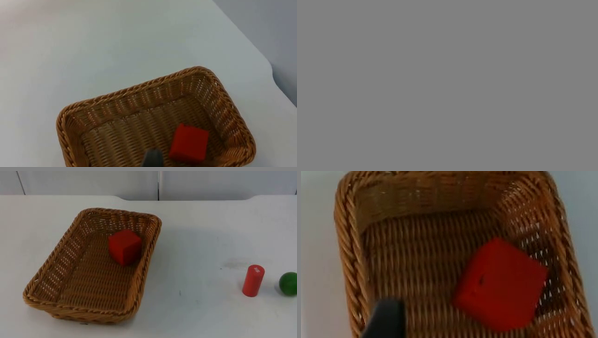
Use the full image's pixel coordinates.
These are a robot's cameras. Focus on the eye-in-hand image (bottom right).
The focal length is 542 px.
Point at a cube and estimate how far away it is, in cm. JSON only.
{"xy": [501, 283], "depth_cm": 40.3}
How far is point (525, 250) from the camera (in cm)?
46.2
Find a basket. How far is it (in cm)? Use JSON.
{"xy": [346, 237], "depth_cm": 39.1}
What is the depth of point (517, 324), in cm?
40.1
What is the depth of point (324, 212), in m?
0.466
